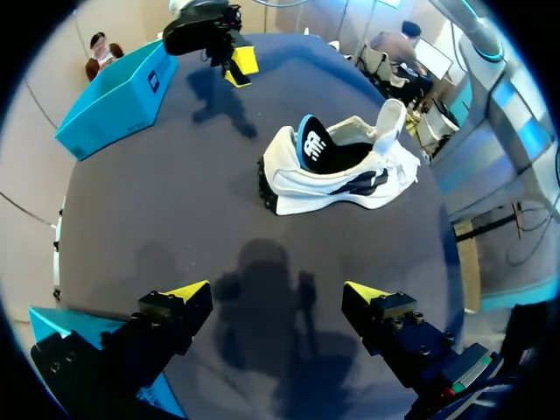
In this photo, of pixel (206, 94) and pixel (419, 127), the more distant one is pixel (419, 127).
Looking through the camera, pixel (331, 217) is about 0.277 meters away.
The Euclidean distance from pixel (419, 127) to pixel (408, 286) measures 2.127 meters.
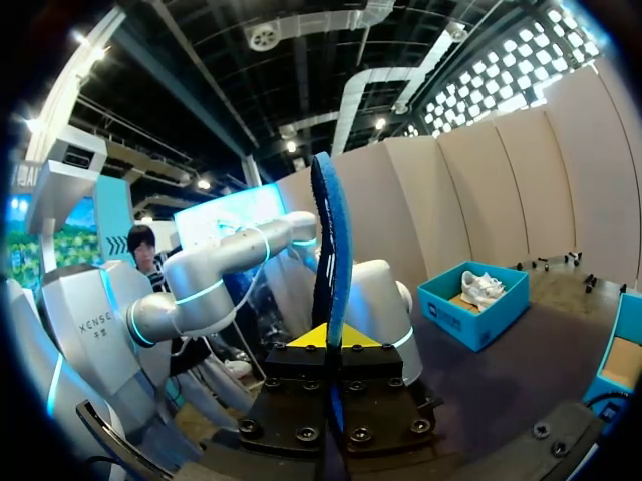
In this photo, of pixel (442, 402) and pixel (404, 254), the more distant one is pixel (404, 254).
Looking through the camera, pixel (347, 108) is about 4.568 meters away.
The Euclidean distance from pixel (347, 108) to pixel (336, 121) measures 0.631 meters.
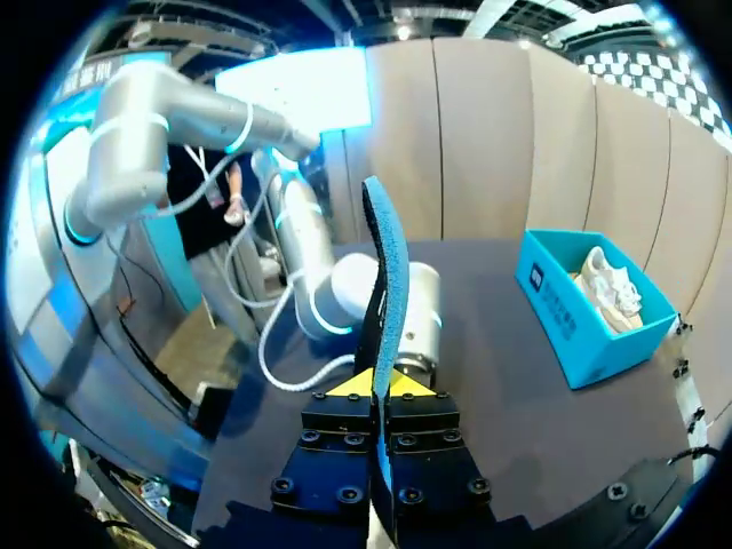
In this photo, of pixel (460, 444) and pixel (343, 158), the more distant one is pixel (343, 158).
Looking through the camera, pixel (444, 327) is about 0.486 meters away.
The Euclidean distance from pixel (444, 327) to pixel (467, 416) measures 0.203 meters.
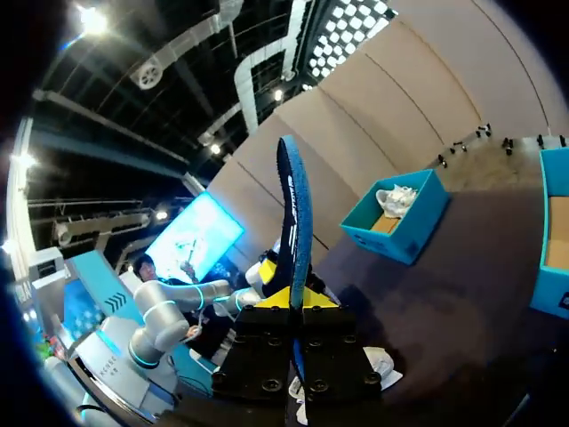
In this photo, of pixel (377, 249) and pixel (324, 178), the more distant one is pixel (324, 178).
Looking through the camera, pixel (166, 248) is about 1.558 meters away.
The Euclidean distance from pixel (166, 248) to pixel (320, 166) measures 1.824 meters.
